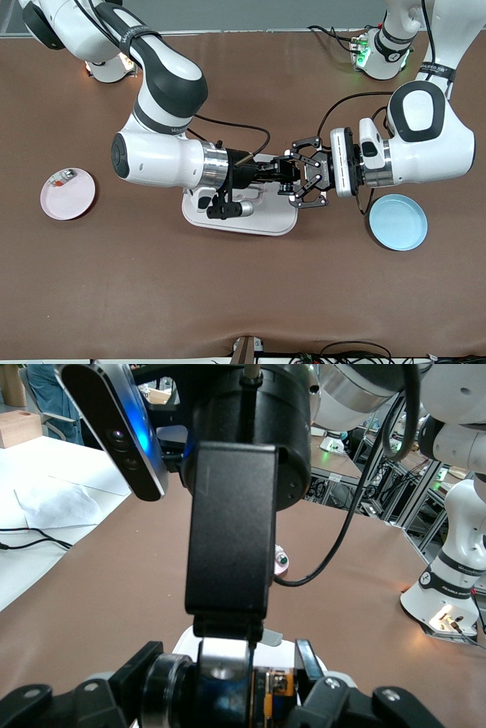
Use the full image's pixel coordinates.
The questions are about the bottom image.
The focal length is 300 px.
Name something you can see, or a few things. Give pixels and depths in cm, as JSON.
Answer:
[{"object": "orange switch", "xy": [277, 686], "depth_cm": 12.9}]

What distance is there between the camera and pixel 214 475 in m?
0.125

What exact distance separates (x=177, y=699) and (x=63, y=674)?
49.2 cm

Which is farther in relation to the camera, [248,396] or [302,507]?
[302,507]

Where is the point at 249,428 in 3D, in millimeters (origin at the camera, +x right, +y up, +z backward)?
(2, 58, -140)

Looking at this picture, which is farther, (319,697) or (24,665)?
(24,665)

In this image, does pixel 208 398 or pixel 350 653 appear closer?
pixel 208 398

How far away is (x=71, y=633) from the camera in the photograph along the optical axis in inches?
22.24

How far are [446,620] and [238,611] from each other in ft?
2.969

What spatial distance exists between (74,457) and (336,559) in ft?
3.769

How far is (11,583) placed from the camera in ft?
2.096

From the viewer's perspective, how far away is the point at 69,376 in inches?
4.81

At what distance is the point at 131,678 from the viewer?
0.400ft

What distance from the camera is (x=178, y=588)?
2.421 ft

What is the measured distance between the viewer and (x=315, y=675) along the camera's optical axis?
0.401 ft

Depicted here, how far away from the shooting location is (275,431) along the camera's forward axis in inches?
5.61

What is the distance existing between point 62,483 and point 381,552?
121.7 centimetres

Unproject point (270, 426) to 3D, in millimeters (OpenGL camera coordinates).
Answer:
(12, 60, -142)
